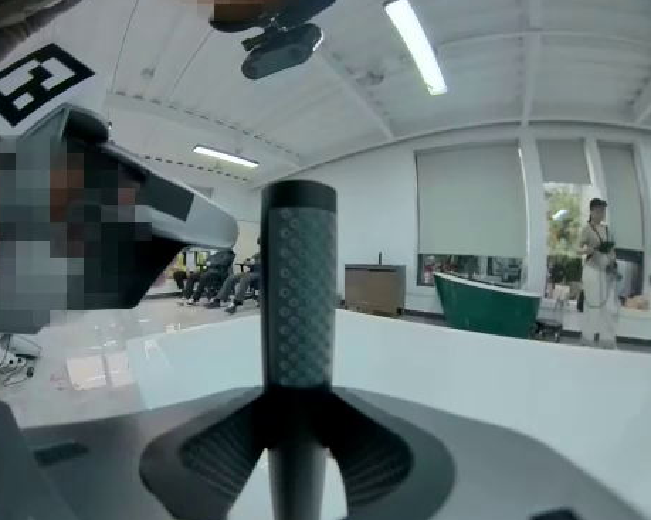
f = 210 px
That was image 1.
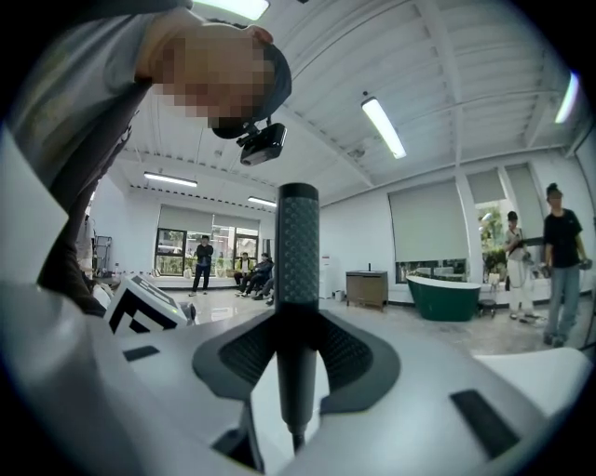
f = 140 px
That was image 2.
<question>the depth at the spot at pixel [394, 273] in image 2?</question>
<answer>Roughly 2.61 m</answer>
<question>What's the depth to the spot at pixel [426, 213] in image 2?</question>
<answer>Roughly 2.25 m</answer>
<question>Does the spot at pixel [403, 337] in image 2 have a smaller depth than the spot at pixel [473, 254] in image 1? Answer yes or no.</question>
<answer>Yes</answer>
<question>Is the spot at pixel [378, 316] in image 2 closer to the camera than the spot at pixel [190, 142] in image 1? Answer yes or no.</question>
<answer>Yes</answer>
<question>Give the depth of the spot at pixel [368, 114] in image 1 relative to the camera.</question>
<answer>Roughly 2.45 m</answer>
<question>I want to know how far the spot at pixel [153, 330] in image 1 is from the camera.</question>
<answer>Roughly 1.87 m</answer>
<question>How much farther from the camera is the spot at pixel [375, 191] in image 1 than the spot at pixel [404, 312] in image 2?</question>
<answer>1.40 m</answer>
